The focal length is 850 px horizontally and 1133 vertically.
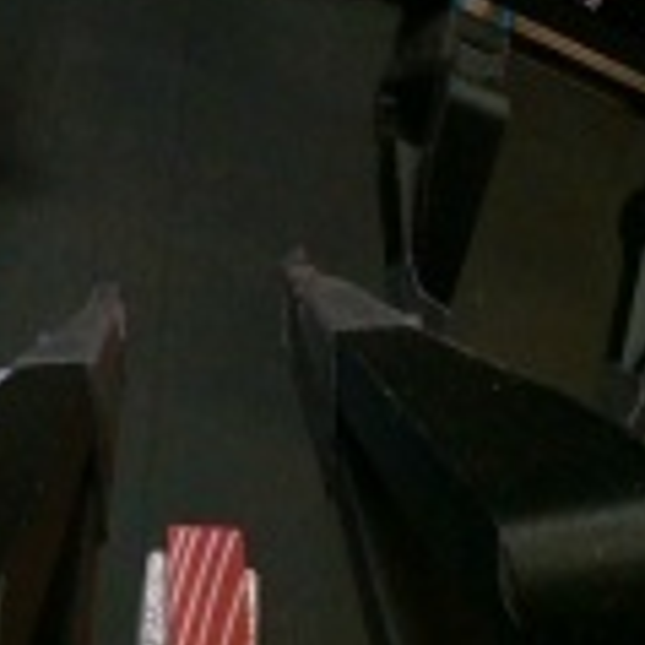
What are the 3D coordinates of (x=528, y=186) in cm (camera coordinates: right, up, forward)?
(10.1, 5.2, 43.9)

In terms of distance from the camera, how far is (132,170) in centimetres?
37.3

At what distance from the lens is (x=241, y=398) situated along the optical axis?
1.092ft

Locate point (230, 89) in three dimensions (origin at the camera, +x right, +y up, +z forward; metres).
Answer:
(-0.045, 0.086, 0.411)

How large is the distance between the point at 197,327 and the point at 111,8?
152 millimetres

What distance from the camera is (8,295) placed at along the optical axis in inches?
12.95

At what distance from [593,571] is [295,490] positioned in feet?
0.81

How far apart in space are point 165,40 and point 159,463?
18.0 cm

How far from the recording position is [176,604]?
0.27m

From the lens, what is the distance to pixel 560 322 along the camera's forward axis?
406mm

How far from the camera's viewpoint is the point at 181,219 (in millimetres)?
368

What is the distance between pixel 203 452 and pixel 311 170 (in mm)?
129

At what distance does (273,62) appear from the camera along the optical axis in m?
0.43

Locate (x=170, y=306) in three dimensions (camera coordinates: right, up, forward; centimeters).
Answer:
(-6.2, 0.5, 34.6)

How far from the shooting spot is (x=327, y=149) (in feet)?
1.35

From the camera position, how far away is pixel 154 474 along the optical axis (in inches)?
12.09
